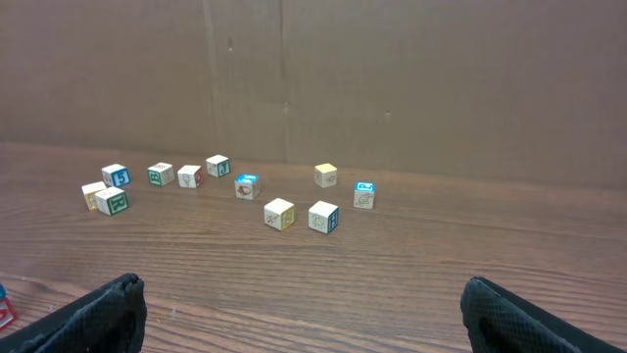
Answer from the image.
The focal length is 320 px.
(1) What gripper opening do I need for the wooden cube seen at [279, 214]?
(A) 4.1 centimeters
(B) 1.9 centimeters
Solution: (A) 4.1 centimeters
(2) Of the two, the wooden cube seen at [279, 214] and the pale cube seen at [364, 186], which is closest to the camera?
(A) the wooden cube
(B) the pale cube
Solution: (A) the wooden cube
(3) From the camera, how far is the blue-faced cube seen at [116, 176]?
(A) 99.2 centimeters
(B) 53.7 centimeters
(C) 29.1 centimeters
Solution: (B) 53.7 centimeters
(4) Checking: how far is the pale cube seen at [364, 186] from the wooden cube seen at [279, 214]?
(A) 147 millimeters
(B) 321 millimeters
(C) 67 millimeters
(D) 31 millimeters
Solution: (A) 147 millimeters
